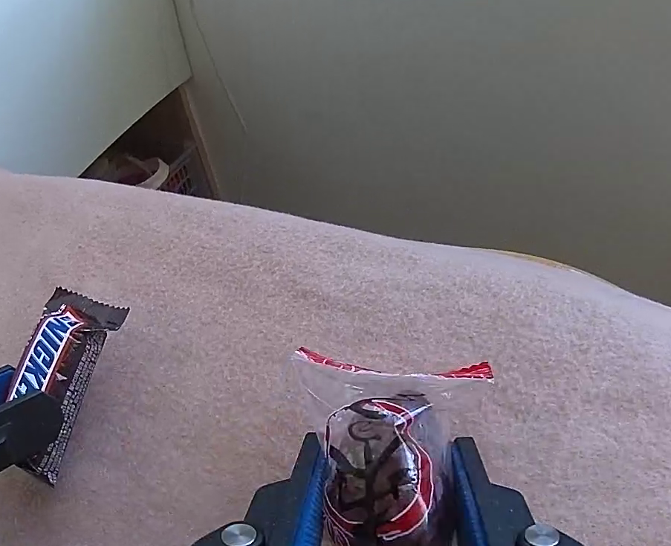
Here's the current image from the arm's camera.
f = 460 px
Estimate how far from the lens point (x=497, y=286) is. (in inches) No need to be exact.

Its depth is about 7 in.

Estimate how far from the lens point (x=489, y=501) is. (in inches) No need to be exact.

Its depth is about 3 in.

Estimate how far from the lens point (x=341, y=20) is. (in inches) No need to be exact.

Its depth is about 20 in.

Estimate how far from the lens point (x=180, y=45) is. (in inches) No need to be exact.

Its depth is about 25 in.

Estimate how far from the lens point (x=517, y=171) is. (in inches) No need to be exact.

Its depth is about 22 in.

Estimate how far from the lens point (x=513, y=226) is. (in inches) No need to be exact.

Its depth is about 25 in.

